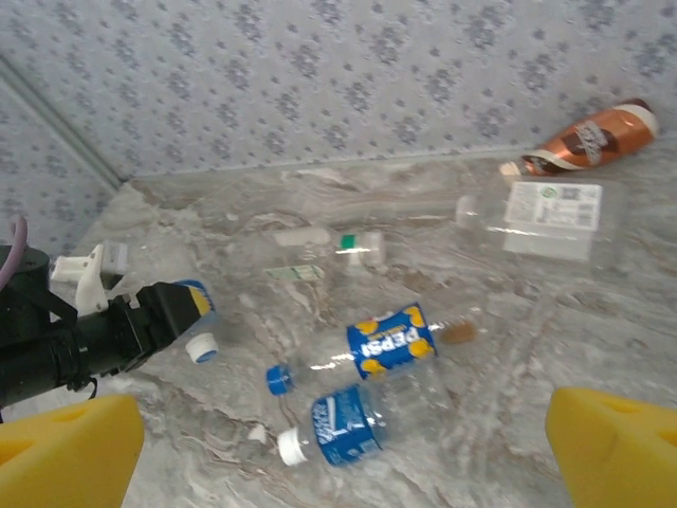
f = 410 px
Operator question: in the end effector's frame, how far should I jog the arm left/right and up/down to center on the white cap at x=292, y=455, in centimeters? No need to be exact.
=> Left: 4 cm and down: 25 cm
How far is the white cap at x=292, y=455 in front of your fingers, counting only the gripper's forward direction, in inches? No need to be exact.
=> 7 in
